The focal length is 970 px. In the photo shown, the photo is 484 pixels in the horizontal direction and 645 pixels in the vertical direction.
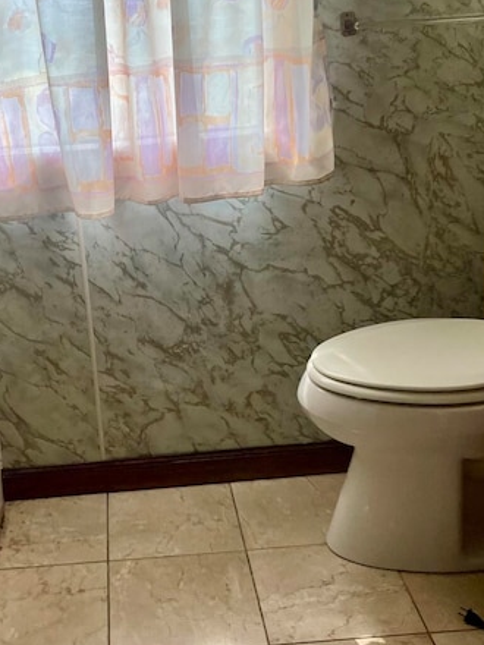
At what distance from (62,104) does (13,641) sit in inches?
45.0

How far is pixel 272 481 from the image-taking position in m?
2.57

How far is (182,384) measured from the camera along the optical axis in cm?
247

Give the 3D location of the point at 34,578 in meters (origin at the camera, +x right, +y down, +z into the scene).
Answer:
(-0.47, 0.58, 2.19)

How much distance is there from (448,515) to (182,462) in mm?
702

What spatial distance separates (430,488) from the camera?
2.13m

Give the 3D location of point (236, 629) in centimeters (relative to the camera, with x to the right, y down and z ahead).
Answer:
(-1, 63, 203)

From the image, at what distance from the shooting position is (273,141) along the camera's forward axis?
2.24 m

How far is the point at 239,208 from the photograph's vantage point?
2.33 m

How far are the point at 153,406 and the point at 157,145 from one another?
0.69 metres

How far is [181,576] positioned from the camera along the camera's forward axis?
219 centimetres

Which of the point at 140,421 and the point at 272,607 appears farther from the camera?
the point at 140,421

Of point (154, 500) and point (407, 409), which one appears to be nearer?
point (407, 409)

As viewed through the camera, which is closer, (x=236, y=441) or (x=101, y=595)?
(x=101, y=595)

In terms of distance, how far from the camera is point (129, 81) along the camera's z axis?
211 cm

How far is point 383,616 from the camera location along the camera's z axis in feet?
6.79

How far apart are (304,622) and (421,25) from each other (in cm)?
135

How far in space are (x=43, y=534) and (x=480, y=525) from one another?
1.02 meters

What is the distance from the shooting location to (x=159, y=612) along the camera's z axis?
208 cm

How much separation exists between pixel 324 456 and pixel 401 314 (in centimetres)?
42

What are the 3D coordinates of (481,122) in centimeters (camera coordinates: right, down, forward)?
(57, -48, 236)
